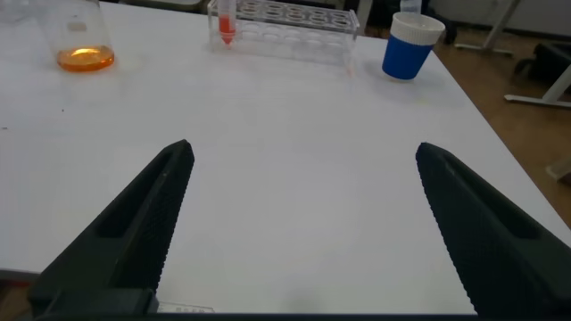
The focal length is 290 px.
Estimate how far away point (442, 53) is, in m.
2.595
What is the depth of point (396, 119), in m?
0.405
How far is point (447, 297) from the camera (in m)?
0.229
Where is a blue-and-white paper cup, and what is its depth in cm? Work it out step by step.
Location: (417, 29)
Edge pixels: (388, 41), (429, 51)
Size in pixels = √((429 − 388)² + (51 − 41)²) = 42 px
Actual size ≈ 6.3 cm
Depth = focal length × actual size ÷ size in pixels = 290 × 6.3 ÷ 42 = 43.5 cm
